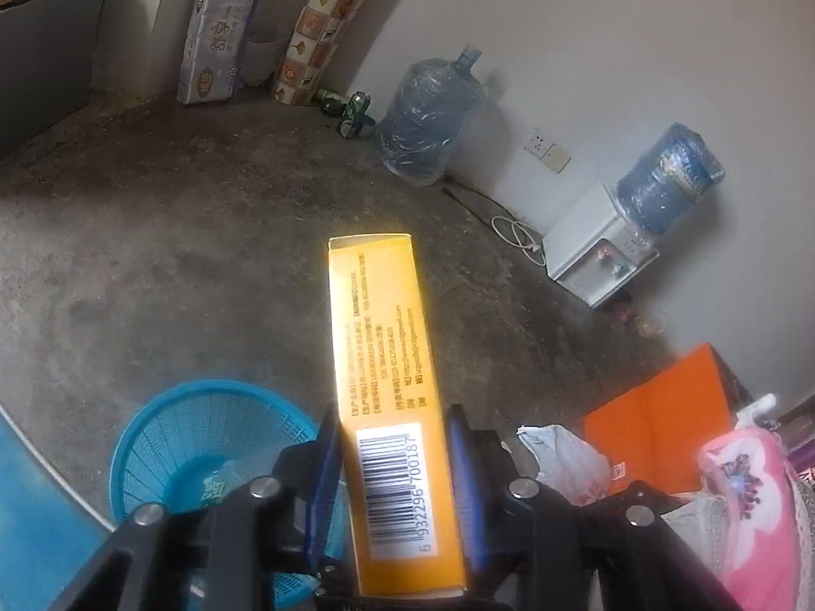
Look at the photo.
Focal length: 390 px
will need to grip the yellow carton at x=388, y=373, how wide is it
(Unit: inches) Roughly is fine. Approximately 1 inch
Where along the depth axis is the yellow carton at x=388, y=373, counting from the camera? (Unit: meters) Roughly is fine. Approximately 0.11 meters
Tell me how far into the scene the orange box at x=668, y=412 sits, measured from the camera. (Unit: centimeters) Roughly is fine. Approximately 69 centimeters
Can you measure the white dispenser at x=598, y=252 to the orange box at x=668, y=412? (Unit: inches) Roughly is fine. Approximately 25 inches
